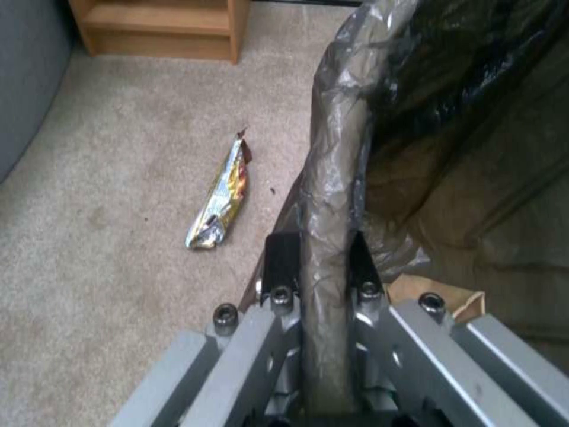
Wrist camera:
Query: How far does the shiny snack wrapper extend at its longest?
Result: 0.184 meters
